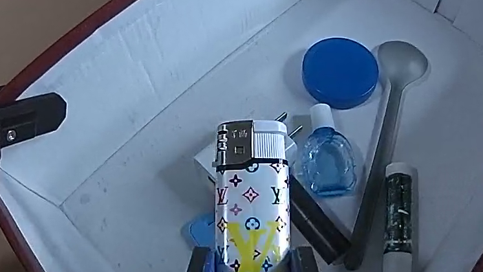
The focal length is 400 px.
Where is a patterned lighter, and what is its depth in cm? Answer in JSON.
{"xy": [251, 213], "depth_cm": 11.8}
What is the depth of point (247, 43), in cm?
27.2
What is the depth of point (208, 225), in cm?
21.6
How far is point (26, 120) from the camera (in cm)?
15.4
